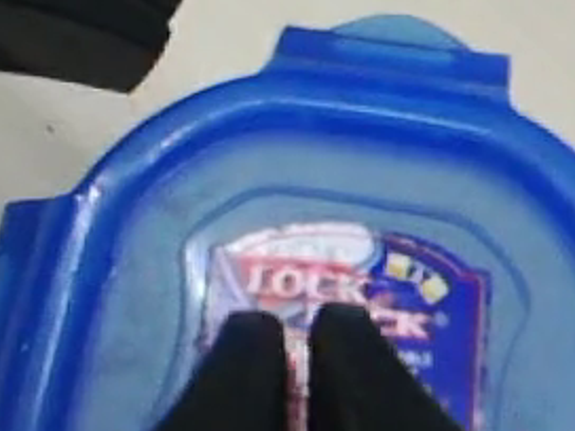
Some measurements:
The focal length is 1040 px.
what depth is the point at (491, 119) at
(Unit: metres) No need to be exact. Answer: ~0.14 m
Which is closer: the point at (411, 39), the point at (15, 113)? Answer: the point at (411, 39)
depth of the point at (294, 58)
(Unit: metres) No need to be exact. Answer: ~0.14 m
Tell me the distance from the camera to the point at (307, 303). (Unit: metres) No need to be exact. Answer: ~0.13 m
